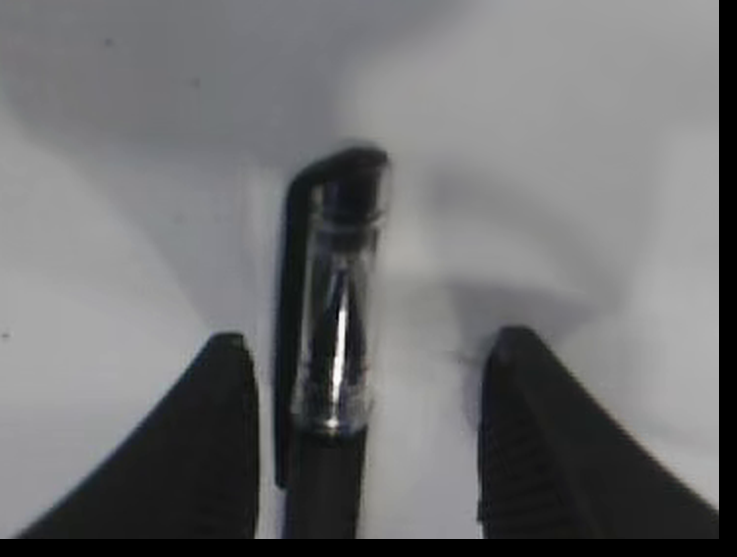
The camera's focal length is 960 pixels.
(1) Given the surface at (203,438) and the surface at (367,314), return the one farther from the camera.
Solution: The surface at (367,314) sits farther back.
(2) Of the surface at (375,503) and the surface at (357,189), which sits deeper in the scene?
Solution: The surface at (375,503) is further.
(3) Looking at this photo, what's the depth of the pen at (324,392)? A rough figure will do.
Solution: I'd say 123 mm.
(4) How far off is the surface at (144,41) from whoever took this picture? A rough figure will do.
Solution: About 119 mm from the camera.
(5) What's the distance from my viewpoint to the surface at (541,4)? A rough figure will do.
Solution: The depth is 104 mm.
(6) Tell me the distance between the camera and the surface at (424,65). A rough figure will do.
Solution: Close to 110 mm.
